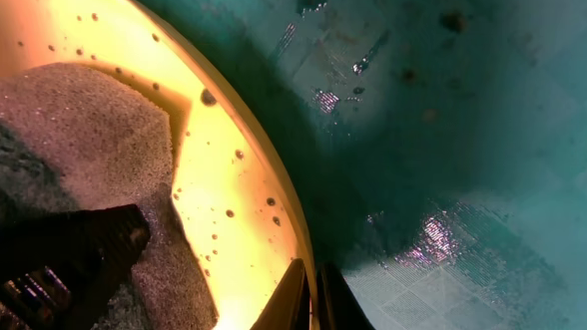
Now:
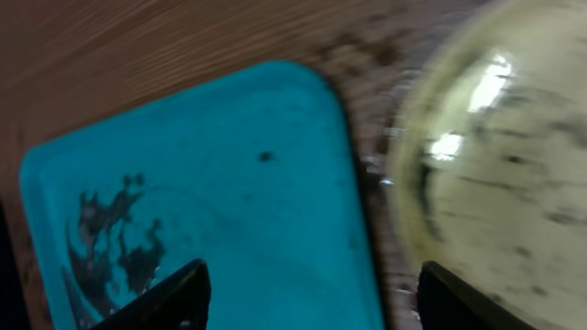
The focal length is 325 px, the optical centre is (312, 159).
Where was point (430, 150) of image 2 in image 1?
out of view
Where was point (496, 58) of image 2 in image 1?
out of view
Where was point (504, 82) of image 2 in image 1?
out of view
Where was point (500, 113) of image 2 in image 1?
out of view
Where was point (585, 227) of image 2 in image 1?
out of view
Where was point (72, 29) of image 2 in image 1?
out of view
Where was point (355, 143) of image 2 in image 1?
out of view
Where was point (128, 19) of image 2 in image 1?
out of view
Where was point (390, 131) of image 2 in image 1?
out of view
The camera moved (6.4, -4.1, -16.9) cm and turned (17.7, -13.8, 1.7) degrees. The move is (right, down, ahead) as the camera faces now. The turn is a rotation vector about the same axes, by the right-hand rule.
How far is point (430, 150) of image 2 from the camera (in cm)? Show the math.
In image 1: out of view, so can't triangulate
Depth ≈ 17.4 cm
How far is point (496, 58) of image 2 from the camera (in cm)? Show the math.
In image 1: out of view, so can't triangulate
Depth ≈ 15.5 cm
